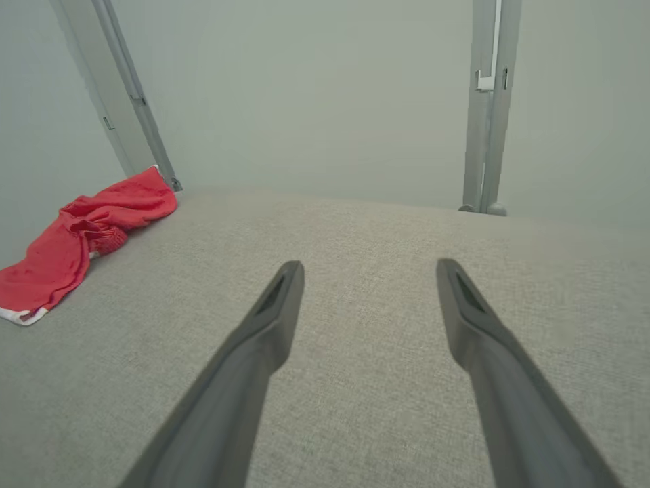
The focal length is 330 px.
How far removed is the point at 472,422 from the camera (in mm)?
184

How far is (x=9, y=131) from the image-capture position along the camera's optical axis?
83.4cm

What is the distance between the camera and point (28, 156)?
877 mm

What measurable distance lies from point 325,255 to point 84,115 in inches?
38.13

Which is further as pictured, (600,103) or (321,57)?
(321,57)

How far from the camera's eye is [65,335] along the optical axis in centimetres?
33.2

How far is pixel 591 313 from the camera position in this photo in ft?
0.76

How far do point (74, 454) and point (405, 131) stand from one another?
27.45 inches

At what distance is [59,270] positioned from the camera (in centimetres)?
41.1

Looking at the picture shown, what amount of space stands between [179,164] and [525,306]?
1.17m

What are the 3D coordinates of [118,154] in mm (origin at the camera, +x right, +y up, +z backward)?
(-621, 271, -1054)

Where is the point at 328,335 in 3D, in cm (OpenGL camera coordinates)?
(0.3, -7.1, -26.0)

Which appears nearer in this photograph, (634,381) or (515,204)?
(634,381)

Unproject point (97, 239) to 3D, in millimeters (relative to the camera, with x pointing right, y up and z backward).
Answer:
(-281, 5, -436)

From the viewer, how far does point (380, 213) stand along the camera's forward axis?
1.446ft

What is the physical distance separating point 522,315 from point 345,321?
13.7 cm

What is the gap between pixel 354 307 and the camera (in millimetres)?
282

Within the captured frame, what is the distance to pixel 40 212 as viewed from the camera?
3.016 ft

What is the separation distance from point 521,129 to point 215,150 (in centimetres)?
83.6

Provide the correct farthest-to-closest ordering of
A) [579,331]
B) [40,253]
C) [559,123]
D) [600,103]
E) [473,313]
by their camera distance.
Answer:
[559,123]
[600,103]
[40,253]
[579,331]
[473,313]

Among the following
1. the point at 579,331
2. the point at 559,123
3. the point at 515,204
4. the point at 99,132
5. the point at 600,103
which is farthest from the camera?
the point at 99,132

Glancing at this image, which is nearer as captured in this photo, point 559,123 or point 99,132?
point 559,123

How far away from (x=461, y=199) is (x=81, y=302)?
67.6cm
